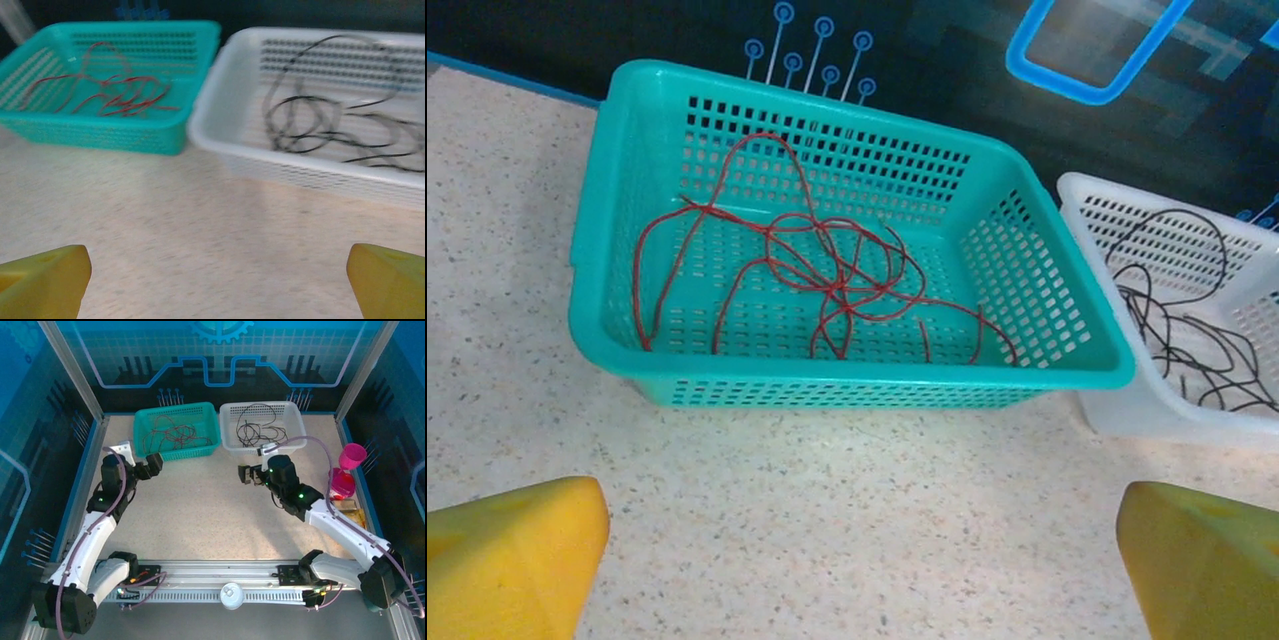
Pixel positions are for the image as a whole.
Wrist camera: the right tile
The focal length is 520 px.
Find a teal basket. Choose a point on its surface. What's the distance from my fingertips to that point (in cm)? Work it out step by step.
Where the fingertips would meet: pixel (860, 509), depth ≈ 9.3 cm
Teal basket: pixel (601, 307), depth ≈ 24.3 cm
Forward = object depth − fingertip depth = 24.3 − 9.3 = 15.0 cm
Right of the fingertips ≈ -12.0 cm
Down from the fingertips ≈ -4.0 cm
Total distance = √(forward² + right² + down²) = √(15.0² + (-12.0)² + (-4.0)²) = 19.6 cm
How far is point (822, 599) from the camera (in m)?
0.298
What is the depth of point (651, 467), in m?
0.309
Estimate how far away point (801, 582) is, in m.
0.299
